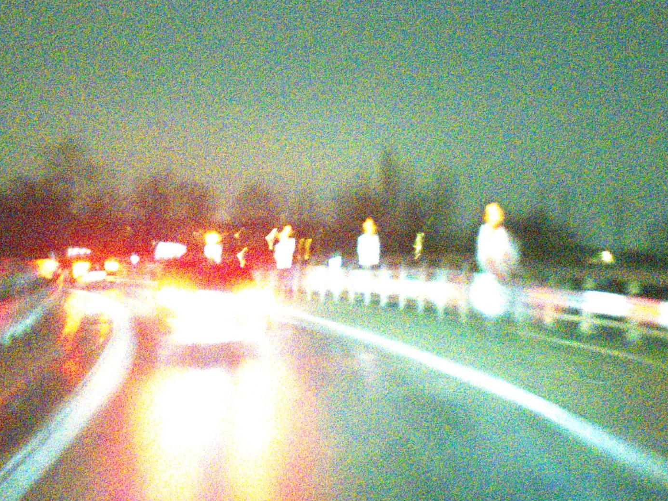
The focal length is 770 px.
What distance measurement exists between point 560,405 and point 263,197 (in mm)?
25158

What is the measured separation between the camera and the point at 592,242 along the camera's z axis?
2755 cm

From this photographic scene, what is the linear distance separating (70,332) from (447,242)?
8.55m

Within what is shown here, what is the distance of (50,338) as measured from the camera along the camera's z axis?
14468 millimetres

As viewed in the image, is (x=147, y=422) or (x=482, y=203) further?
(x=482, y=203)

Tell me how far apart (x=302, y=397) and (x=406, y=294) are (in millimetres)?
13110

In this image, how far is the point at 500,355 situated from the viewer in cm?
1248

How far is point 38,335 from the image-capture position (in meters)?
14.8

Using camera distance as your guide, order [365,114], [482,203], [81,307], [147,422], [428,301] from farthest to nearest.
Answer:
[81,307] > [365,114] > [428,301] > [482,203] > [147,422]

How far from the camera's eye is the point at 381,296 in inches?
998

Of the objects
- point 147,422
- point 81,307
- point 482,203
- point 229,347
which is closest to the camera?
point 147,422

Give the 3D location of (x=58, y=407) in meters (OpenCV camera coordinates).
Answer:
(-3.02, 1.64, 8.51)

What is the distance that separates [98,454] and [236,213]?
33.6 meters

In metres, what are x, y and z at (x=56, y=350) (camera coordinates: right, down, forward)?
(-4.60, 1.58, 12.89)

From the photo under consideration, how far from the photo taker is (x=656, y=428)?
731 centimetres

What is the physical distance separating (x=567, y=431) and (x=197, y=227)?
41.3 m

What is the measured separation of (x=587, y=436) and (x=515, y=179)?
11.5 m

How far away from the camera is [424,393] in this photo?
29.9ft

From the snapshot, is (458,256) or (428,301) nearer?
(458,256)

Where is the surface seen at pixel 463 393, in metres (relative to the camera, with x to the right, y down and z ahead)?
(1.53, 1.61, 9.13)

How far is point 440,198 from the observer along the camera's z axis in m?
18.0

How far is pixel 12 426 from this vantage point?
7402mm

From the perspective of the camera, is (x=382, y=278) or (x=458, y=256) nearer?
(x=458, y=256)
